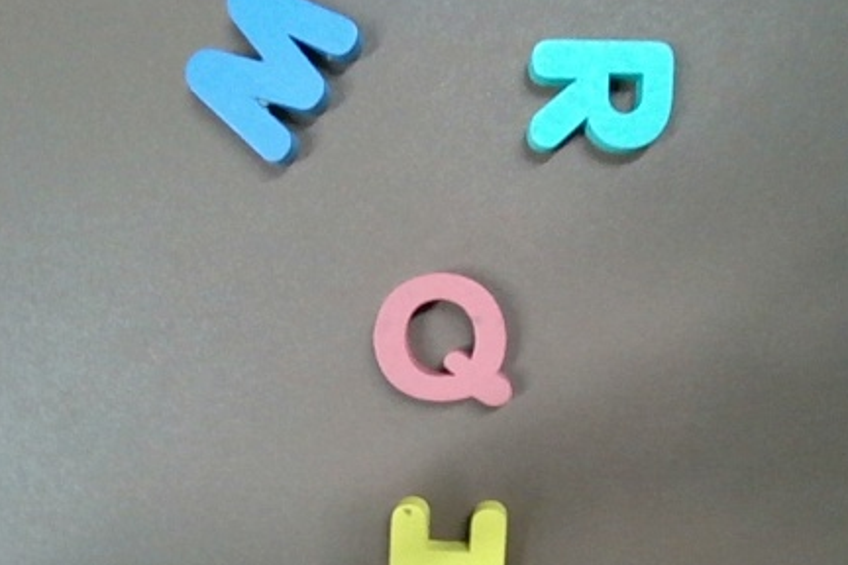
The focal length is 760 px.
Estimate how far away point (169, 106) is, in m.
0.19
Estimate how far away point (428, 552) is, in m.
0.19
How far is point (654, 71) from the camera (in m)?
0.18
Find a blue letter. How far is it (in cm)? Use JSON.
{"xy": [279, 20], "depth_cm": 17.8}
